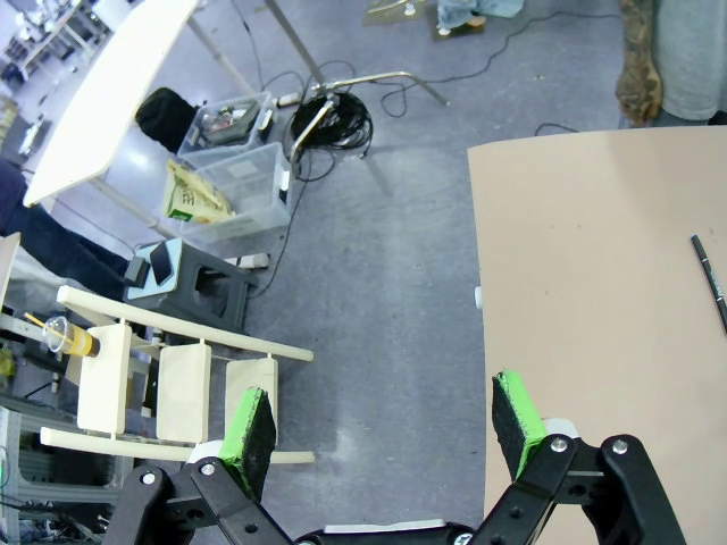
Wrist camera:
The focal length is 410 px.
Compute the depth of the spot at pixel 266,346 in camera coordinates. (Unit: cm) Approx. 135.2 centimeters
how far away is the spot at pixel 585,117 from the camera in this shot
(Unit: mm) Approx. 1459 millimeters
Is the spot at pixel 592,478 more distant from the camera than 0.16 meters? No
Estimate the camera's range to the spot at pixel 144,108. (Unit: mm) Approx. 2028 millimeters
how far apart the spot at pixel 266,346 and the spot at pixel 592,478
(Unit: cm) Approx. 133.7 centimeters
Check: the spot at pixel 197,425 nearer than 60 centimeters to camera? No
